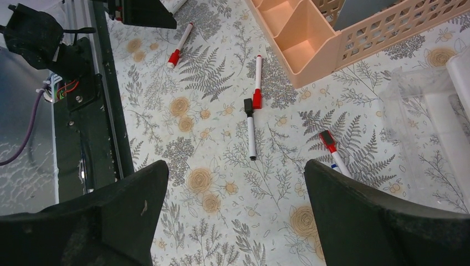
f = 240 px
**Question:** To shift a zoomed-in viewing window from the black-capped white marker at (249, 102) over to the red marker at (172, 63), would the window move left or right?
**Answer:** left

**Question:** In the camera image, if the gripper moves a little to the left, is it moving away from or toward the red marker at (172, 63)?
**Answer:** toward

